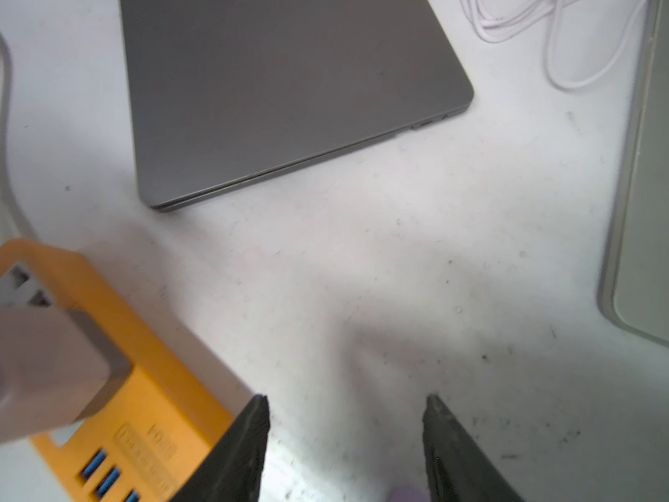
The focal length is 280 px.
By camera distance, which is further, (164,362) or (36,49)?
(36,49)

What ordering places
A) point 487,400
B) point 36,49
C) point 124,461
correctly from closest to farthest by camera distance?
point 124,461 → point 487,400 → point 36,49

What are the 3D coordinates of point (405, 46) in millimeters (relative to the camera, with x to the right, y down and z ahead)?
(47, -127, 185)

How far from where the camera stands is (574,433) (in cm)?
13.5

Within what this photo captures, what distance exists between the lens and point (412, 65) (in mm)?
181

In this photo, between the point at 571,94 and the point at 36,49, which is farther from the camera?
the point at 36,49

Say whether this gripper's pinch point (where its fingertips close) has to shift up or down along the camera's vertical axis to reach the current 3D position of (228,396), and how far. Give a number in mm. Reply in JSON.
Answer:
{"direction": "down", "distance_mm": 20}

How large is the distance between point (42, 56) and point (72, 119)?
0.217ft

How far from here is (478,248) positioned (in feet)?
0.524

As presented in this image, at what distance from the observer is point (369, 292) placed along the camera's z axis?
0.157 meters

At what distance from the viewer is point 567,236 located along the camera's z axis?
6.25 inches

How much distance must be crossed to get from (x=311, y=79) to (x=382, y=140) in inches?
2.36

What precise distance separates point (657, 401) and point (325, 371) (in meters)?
0.165

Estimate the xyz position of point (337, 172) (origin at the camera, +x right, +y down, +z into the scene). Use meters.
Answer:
(0.002, -0.046, 0.175)

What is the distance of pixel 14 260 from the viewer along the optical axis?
13.3 cm

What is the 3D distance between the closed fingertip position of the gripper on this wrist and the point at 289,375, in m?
0.060

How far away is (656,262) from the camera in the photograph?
14.4 centimetres

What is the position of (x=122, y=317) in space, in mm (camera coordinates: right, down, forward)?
(-108, 31, 146)

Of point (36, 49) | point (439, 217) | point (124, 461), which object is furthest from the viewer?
point (36, 49)

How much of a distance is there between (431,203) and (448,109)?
56mm

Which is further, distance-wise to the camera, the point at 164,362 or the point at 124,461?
the point at 164,362

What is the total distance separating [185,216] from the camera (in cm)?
17.4

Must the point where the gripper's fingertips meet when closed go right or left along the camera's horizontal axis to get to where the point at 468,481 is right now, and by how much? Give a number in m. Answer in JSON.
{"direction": "right", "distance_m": 0.027}

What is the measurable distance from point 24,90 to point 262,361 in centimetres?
25.3

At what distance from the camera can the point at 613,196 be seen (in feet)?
0.536

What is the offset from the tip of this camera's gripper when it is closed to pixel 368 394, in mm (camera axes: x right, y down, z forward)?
(15, 19, 49)
